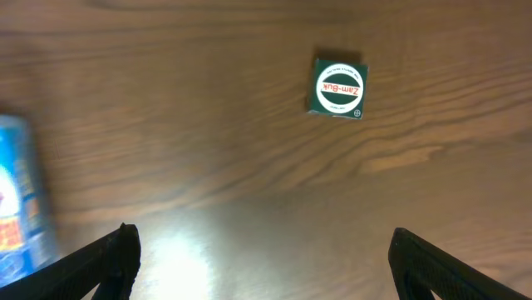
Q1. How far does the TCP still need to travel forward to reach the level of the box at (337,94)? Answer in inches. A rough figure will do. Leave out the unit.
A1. 9

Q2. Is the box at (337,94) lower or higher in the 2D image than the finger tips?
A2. higher

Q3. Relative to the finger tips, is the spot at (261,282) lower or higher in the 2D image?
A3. lower

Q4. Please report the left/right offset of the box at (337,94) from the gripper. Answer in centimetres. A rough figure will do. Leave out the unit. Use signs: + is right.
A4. +8

